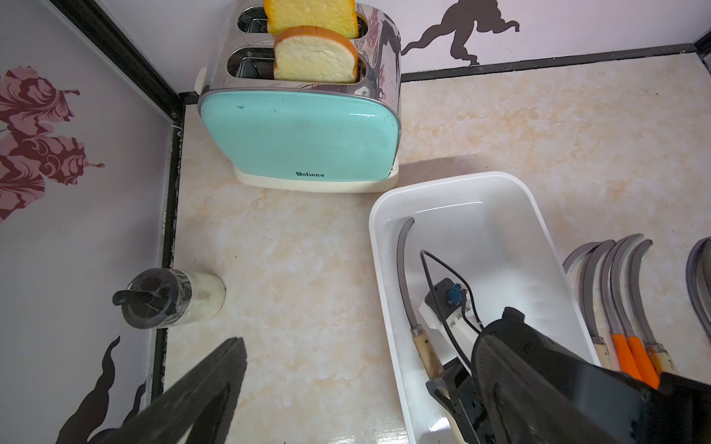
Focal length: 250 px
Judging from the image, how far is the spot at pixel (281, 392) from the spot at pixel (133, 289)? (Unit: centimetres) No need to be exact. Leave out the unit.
22
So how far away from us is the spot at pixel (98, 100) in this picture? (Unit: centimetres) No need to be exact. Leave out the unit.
36
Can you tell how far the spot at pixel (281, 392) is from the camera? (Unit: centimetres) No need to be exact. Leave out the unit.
34
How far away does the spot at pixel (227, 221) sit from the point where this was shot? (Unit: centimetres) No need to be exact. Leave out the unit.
41
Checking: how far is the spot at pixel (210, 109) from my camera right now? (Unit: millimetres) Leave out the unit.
270
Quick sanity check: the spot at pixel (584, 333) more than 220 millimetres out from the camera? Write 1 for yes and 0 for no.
1
